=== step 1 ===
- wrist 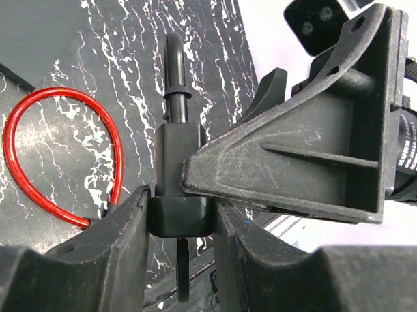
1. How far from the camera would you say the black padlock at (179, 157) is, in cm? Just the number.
12.3
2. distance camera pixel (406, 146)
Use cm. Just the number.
16.6
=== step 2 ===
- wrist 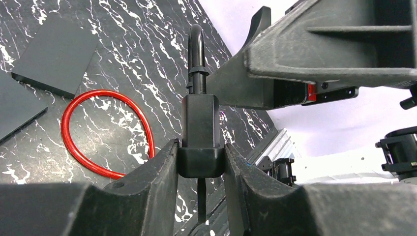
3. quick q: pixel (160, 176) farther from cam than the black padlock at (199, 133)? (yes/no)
no
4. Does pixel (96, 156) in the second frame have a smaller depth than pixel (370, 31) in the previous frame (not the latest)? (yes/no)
no
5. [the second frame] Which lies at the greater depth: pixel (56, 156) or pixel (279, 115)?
pixel (279, 115)
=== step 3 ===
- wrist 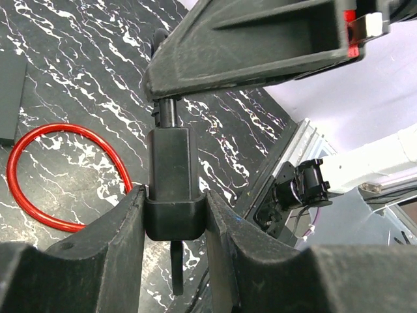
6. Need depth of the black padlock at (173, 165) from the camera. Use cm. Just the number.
11.9
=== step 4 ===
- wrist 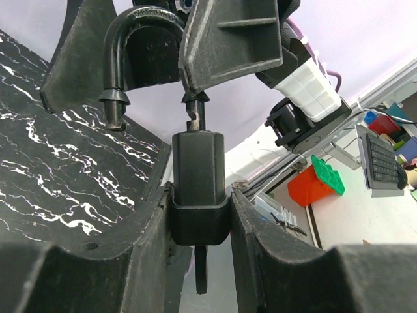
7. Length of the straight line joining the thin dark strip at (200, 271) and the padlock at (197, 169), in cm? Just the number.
5.1
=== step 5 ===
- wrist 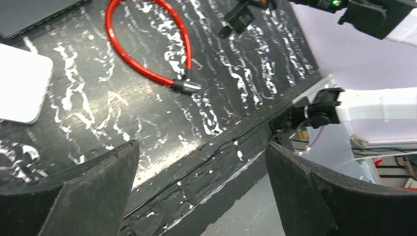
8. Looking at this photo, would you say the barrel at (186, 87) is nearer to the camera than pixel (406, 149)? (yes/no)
yes
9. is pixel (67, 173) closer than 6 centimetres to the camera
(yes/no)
no
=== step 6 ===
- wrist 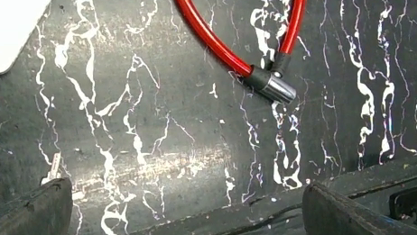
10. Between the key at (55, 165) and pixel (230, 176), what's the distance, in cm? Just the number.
18.8
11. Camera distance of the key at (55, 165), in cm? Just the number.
36.0
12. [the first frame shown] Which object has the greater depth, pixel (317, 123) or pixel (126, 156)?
pixel (126, 156)
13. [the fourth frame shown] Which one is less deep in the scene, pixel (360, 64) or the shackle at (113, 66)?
shackle at (113, 66)
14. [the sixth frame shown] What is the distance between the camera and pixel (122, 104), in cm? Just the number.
38.6
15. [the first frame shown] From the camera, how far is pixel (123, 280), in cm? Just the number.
8.1
